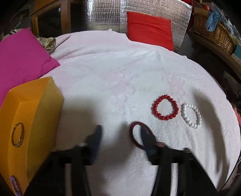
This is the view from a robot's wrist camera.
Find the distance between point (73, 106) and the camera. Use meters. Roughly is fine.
About 0.17 m from the camera.
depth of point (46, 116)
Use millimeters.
Close to 108 mm.
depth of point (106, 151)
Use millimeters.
Estimated at 127 mm.
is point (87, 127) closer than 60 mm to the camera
Nope
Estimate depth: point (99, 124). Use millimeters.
Close to 153 mm.
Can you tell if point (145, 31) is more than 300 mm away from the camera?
Yep
